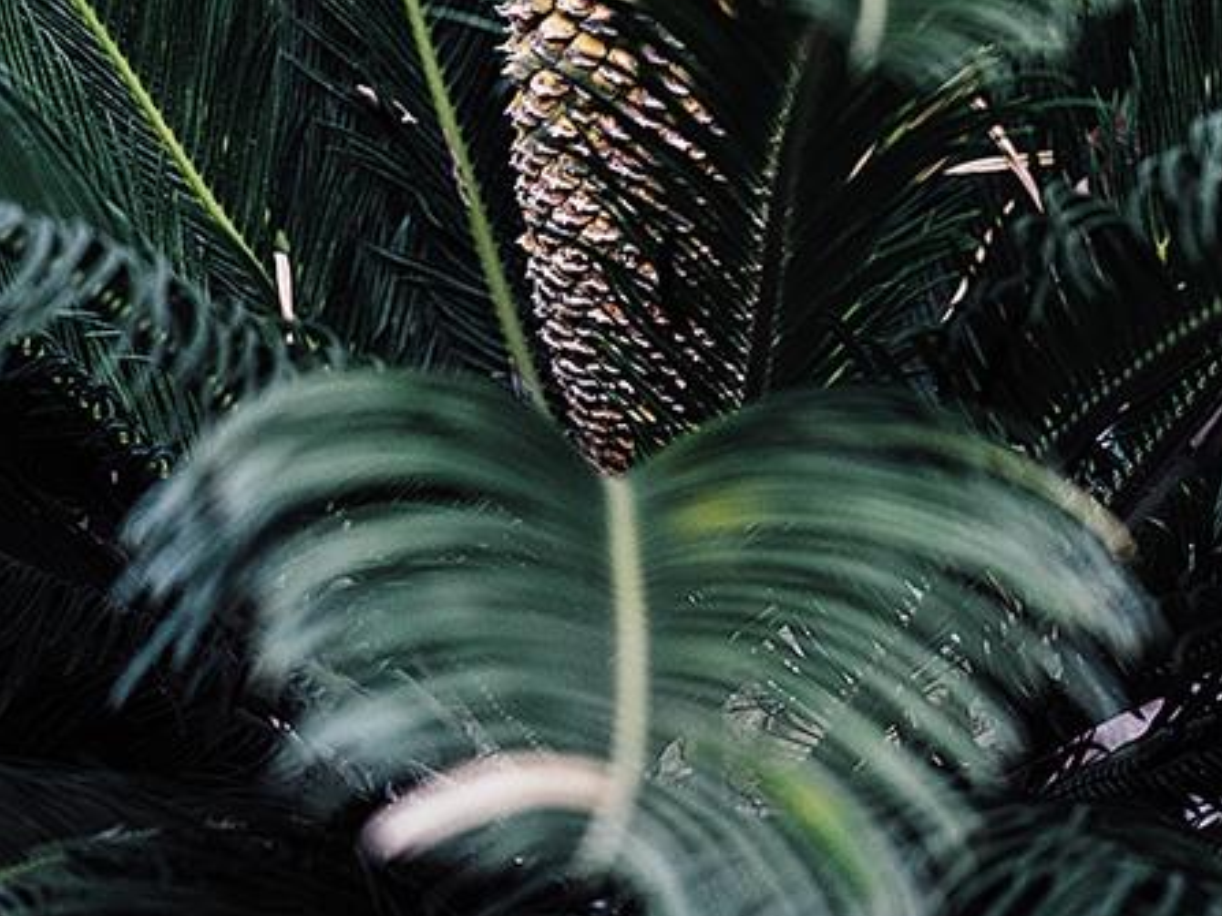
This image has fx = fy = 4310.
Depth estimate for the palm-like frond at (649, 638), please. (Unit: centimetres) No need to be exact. 100 centimetres.
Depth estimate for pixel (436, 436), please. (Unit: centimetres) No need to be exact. 107 centimetres.
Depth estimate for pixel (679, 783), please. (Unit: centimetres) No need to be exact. 96 centimetres.
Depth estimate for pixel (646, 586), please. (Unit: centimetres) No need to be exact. 103 centimetres.
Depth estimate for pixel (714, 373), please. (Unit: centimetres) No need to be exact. 134 centimetres.
